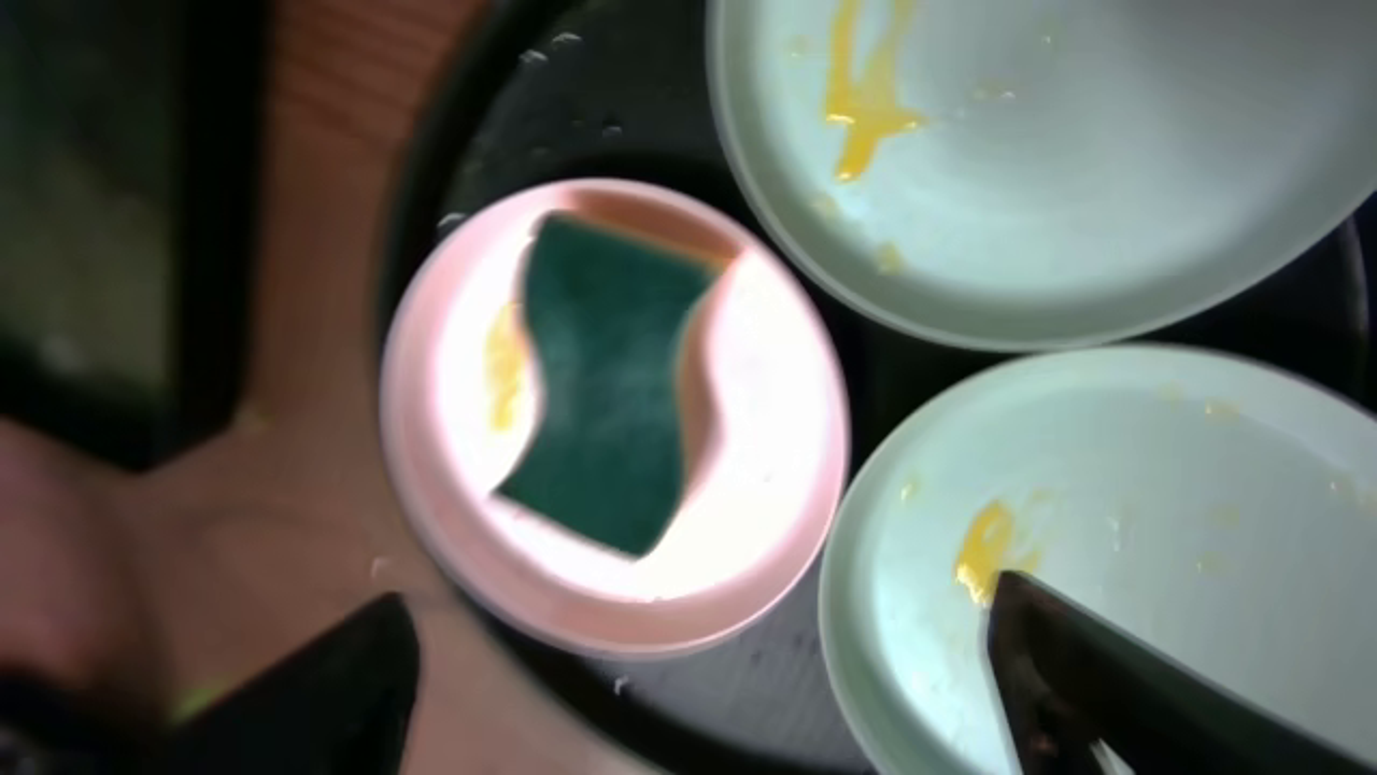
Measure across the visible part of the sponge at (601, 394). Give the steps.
Real size ≈ 10.9 cm
Edges: (581, 535), (625, 237)
Apparent size = √((625 − 581)² + (535 − 237)²) = 301 px
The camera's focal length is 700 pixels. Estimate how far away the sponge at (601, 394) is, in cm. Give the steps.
Depth = focal length × real size / apparent size = 700 × 10.9 / 301 = 25.3 cm
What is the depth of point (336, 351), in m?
0.320
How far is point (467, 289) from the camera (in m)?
0.272
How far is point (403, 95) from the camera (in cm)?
28.5
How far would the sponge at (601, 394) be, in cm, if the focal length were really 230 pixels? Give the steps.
Depth = focal length × real size / apparent size = 230 × 10.9 / 301 = 8.3 cm
